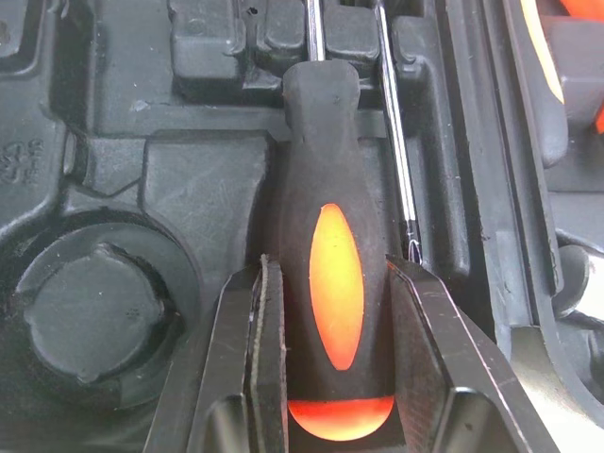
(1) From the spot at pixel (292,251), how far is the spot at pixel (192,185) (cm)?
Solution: 4.0
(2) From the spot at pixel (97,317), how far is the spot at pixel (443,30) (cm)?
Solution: 13.8
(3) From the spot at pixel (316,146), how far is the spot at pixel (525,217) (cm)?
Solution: 6.5
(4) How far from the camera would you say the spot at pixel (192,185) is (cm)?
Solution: 10.6
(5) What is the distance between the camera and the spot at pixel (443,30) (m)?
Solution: 0.124
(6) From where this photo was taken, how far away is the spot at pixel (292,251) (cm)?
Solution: 8.5
